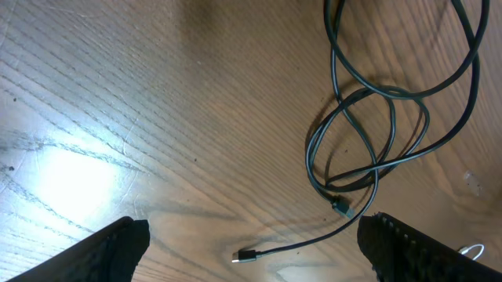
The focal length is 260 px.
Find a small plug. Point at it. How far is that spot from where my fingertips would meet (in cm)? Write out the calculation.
Where the fingertips would meet: at (250, 230), depth ≈ 9.5 cm
Small plug: at (245, 255), depth ≈ 28.7 cm
Forward = object depth − fingertip depth = 28.7 − 9.5 = 19.2 cm
Right of the fingertips ≈ -0.8 cm
Down from the fingertips ≈ 9.6 cm
Distance = √(forward² + right² + down²) = √(19.2² + (-0.8)² + 9.6²) = 21.5 cm
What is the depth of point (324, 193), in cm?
29.1
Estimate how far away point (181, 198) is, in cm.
23.4
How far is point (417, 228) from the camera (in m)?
0.394
